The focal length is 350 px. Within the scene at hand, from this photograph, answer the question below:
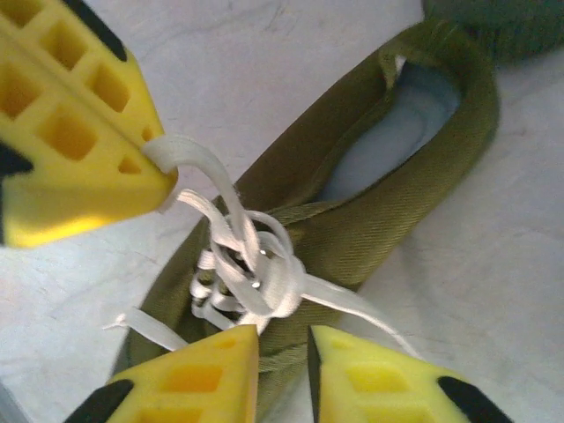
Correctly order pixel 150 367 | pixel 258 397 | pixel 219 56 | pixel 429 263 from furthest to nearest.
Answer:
pixel 219 56
pixel 429 263
pixel 258 397
pixel 150 367

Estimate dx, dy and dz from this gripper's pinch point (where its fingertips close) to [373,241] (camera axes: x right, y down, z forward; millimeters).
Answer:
(35, -24, 40)

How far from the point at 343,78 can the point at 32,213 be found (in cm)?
14.3

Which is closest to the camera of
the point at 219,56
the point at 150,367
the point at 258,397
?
the point at 150,367

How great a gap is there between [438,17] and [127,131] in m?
0.158

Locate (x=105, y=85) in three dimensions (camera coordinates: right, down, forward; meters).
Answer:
(-0.044, -0.033, 0.088)

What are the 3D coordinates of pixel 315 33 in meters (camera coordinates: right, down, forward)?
(0.026, -0.127, 0.243)

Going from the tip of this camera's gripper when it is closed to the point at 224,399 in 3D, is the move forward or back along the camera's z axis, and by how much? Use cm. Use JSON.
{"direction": "back", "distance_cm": 3.4}

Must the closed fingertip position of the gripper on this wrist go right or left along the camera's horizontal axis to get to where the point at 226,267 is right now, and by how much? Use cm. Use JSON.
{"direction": "left", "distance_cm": 2.1}

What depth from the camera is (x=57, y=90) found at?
73 mm

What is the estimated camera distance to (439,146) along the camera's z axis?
13.2 centimetres

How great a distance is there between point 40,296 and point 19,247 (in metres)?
0.283

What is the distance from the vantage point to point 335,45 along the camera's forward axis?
0.757ft

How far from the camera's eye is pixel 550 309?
13.8 centimetres

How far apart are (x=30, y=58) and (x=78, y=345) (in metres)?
0.259

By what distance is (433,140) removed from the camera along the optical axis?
13.6 centimetres

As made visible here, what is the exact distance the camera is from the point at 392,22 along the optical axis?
0.703ft

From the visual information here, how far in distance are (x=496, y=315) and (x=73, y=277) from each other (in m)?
0.306

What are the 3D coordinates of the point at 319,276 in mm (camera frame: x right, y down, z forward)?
(16, 25, 136)

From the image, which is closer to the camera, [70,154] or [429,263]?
[70,154]

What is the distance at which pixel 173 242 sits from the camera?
24.9cm

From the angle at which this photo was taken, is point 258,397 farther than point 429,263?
No

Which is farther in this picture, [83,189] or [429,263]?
[429,263]

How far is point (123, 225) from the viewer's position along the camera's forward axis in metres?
0.282

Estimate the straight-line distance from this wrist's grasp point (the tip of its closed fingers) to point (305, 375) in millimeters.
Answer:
97

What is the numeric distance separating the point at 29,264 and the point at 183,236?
0.647ft

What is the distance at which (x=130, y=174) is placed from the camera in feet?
0.281
